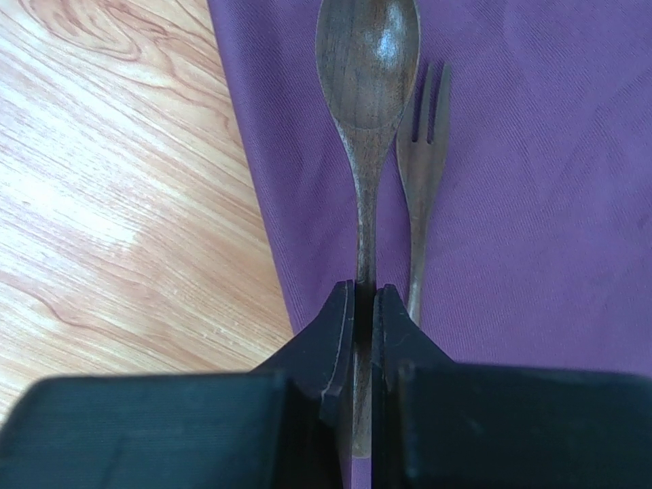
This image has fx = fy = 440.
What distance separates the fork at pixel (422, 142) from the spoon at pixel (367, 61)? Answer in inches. 2.9 inches or so.
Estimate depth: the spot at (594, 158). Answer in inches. The depth is 8.0 inches.
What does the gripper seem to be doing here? Picking up or placing a spoon
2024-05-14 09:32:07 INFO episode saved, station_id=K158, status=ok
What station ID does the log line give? K158
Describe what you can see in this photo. A dark brown spoon and a fork lie side by side on a purple cloth, which covers part of a light surface with a wood grain pattern. The dark jaws of a gripper reach in from the bottom, around the spoon's handle.
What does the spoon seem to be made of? It seems to be made of dark wood.
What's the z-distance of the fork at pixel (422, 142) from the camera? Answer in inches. 7.6 inches, roughly.
